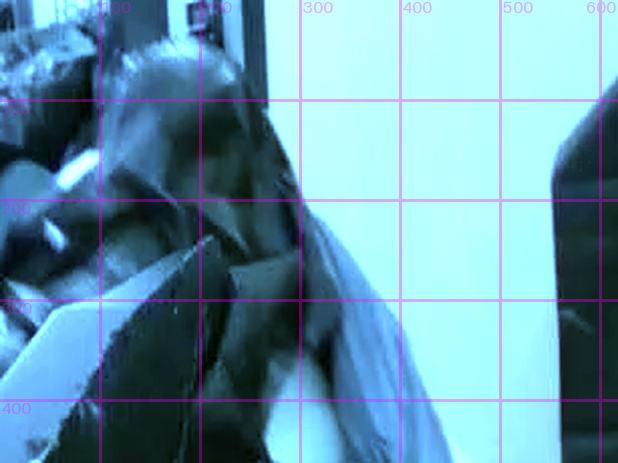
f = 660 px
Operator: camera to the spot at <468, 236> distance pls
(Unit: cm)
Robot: about 55.2cm
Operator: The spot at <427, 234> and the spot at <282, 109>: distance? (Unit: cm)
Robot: about 26.1cm
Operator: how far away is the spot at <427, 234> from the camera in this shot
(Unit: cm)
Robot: about 59.7cm
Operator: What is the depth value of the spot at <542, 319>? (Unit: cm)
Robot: about 49.2cm
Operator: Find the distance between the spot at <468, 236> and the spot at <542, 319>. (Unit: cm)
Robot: about 9.0cm
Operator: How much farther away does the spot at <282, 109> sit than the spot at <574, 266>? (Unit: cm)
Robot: about 41.0cm
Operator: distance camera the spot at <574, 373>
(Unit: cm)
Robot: about 38.7cm
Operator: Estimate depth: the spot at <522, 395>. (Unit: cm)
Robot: about 51.3cm
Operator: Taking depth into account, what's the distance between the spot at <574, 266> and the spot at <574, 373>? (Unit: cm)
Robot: about 5.1cm
